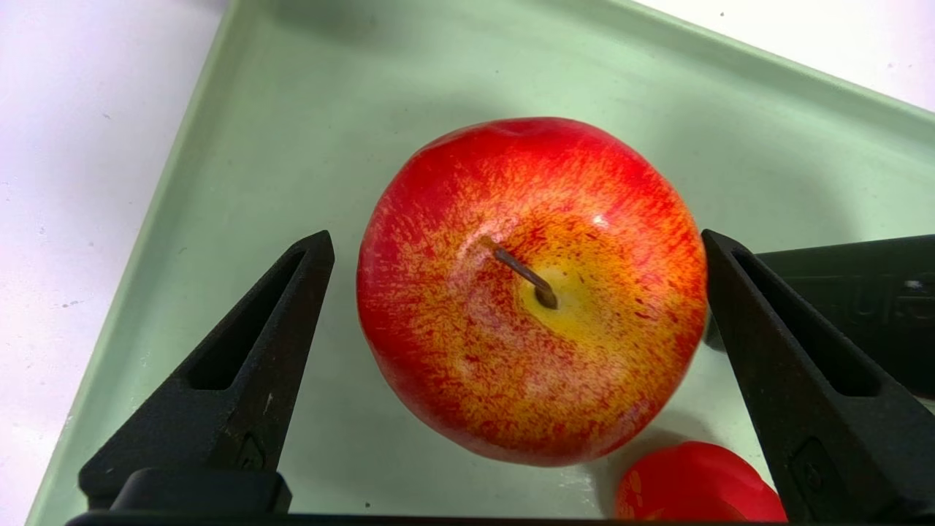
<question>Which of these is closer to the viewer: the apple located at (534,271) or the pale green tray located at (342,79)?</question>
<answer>The apple.</answer>
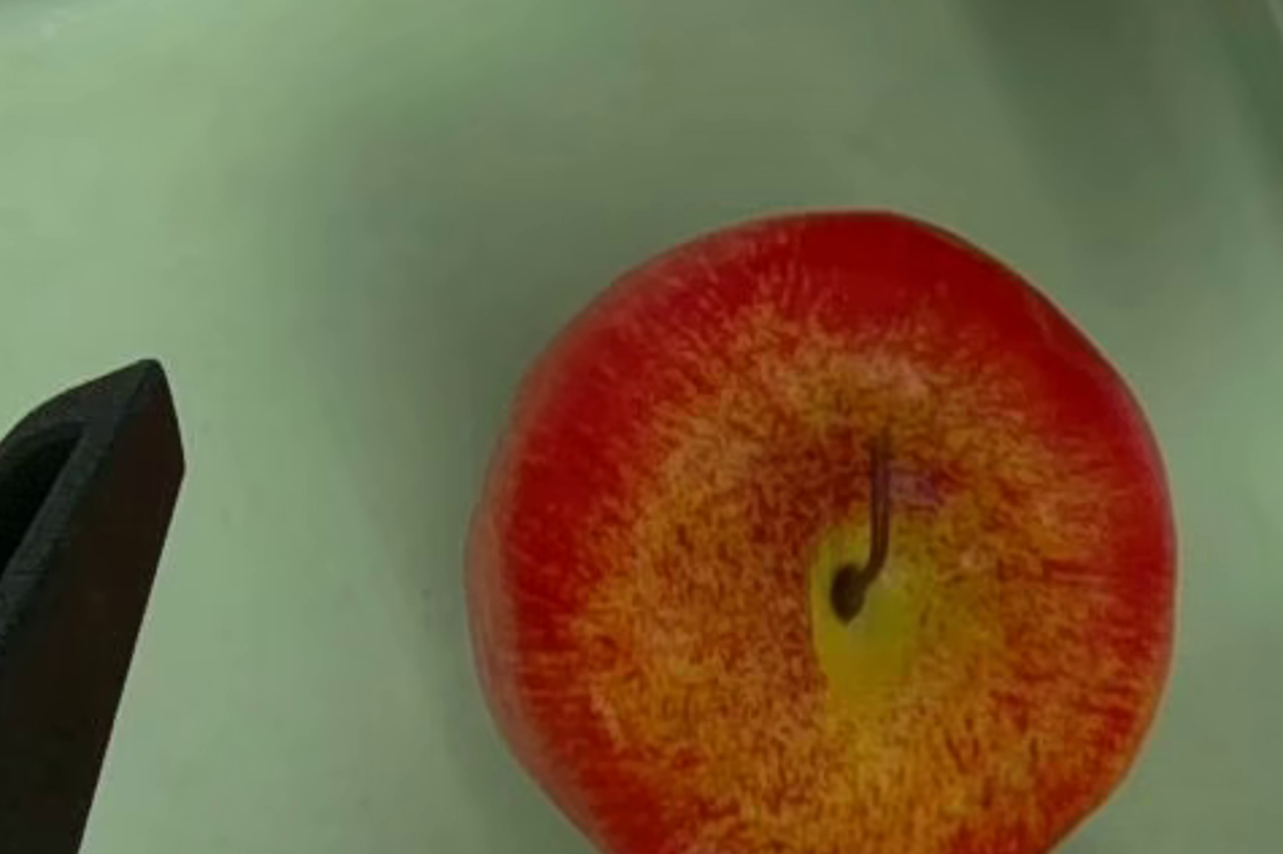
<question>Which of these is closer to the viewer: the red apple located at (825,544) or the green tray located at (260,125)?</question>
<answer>The red apple.</answer>
